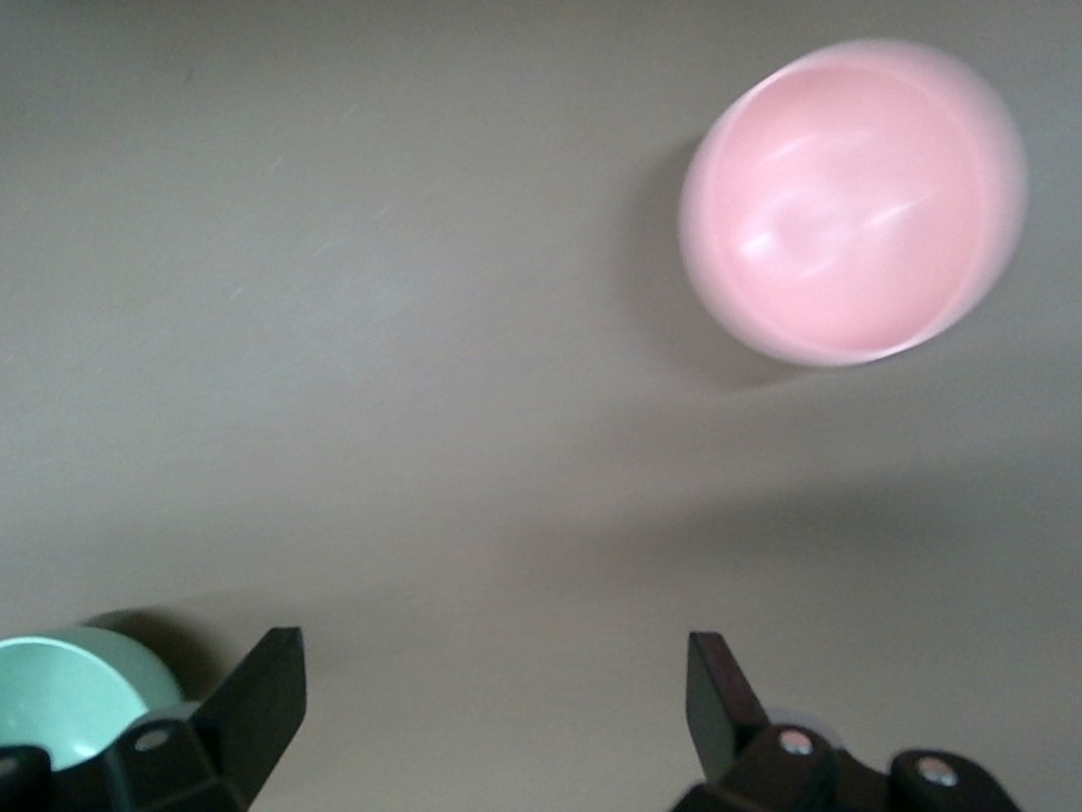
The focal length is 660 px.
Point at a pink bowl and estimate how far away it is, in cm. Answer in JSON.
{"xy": [854, 203], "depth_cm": 32.9}
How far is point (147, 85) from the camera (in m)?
0.37
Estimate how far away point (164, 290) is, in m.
0.38
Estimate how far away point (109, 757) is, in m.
0.10
